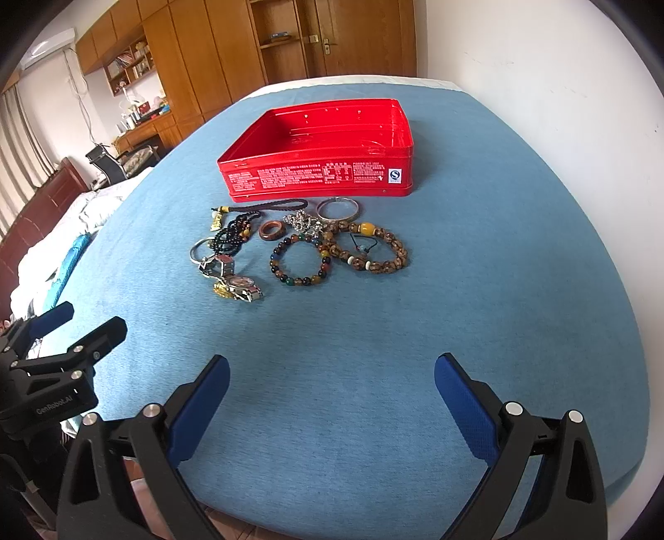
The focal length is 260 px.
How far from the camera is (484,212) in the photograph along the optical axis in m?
0.25

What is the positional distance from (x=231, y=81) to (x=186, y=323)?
7.571 feet

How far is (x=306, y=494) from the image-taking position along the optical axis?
4.72 inches

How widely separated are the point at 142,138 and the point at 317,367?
317.5 centimetres

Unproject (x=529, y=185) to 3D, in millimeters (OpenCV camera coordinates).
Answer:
(301, -146, 280)

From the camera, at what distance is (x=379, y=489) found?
0.12 metres

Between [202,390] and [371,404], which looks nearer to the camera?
[202,390]

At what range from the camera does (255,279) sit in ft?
0.76

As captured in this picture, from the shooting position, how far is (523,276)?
0.19 metres

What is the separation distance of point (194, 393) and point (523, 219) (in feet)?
1.13

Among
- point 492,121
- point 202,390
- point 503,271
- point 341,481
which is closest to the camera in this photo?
point 202,390

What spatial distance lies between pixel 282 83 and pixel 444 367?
1297 millimetres

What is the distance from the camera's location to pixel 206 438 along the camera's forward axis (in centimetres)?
14.6

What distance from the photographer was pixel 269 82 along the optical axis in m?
1.61

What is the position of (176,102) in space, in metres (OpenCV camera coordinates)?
(-1.479, -1.710, 1.637)

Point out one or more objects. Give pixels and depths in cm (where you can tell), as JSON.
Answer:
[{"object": "silver bangle", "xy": [337, 207]}, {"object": "reddish ring", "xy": [272, 231]}, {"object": "open red tin box", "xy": [319, 178], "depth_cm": 27.4}, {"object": "white wall", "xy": [539, 83]}, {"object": "multicolour bead bracelet", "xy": [299, 261]}, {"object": "brown bead bracelet", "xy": [371, 249]}]

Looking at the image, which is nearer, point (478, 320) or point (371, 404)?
point (371, 404)

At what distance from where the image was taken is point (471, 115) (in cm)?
47.1
